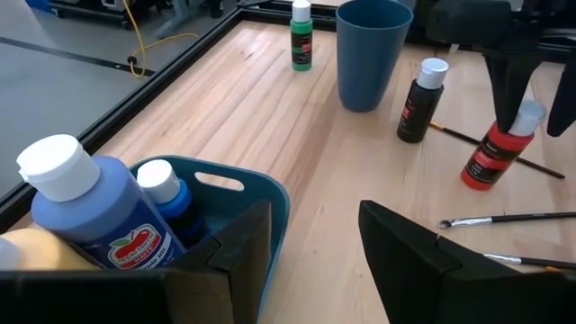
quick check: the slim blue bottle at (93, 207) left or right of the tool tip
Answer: Left, no doubt.
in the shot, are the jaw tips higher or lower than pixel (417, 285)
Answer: The jaw tips are higher in the shot.
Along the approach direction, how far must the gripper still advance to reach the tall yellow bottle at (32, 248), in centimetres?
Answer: Something like 1.3 centimetres.
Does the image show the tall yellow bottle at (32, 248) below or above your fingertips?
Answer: The tall yellow bottle at (32, 248) appears below the fingertips in the image.
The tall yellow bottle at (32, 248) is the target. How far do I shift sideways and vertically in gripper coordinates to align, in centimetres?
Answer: Shift 12.7 centimetres to the left and 2.5 centimetres down.
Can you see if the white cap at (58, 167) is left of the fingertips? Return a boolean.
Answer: true
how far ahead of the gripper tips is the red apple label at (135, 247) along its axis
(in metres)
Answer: That'd be 0.051 metres.
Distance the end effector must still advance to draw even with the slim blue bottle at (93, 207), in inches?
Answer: 1.4 inches more.
